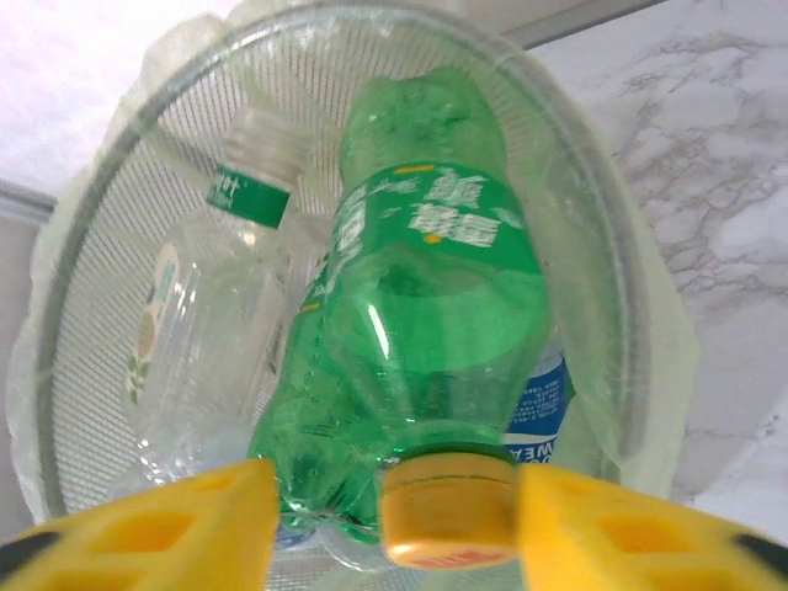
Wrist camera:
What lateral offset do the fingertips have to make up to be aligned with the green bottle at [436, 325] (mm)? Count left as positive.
-9
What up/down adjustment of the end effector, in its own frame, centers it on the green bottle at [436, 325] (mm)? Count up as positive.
21
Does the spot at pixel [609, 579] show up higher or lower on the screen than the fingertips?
lower
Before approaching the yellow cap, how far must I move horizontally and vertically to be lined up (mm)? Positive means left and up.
[-9, -1]
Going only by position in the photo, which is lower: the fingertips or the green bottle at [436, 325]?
the fingertips
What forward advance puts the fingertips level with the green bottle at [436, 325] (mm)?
27
